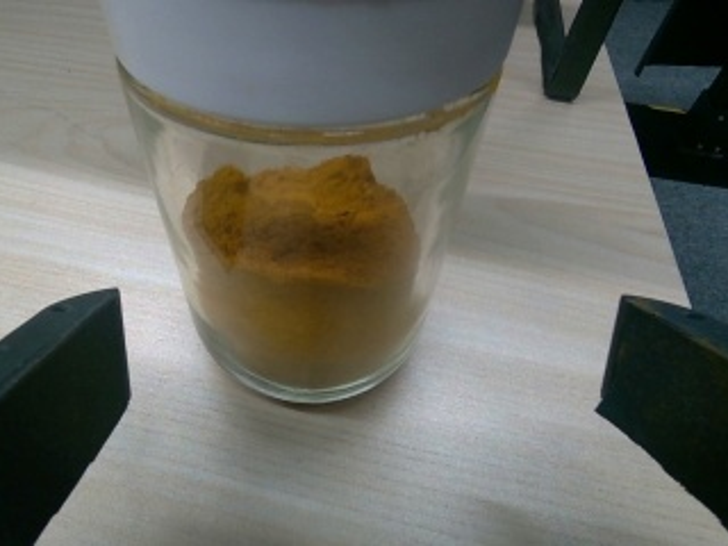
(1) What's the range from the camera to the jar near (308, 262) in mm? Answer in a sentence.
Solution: The camera is 77 mm from the jar near (308, 262).
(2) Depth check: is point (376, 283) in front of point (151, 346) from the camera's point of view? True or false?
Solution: True.
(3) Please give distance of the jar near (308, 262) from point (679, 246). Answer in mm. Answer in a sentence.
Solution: I'd say 1232 mm.
